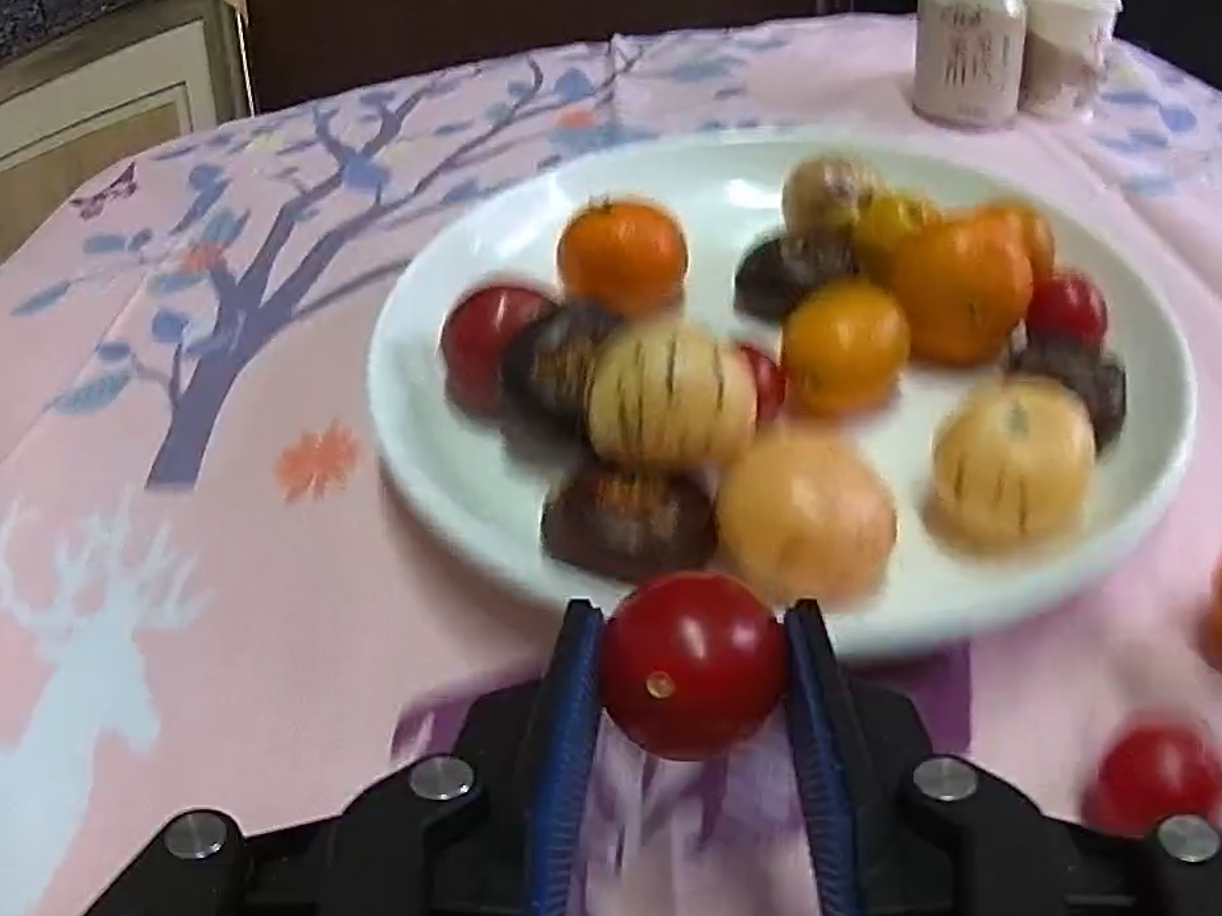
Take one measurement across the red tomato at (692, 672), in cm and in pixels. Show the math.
True span ≈ 2.8 cm
Edge pixels: (688, 573), (696, 760)
Span in the image = √((696 - 688)² + (760 - 573)²) = 187 px
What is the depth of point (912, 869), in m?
0.070
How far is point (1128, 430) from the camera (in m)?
0.212
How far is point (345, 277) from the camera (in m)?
0.332
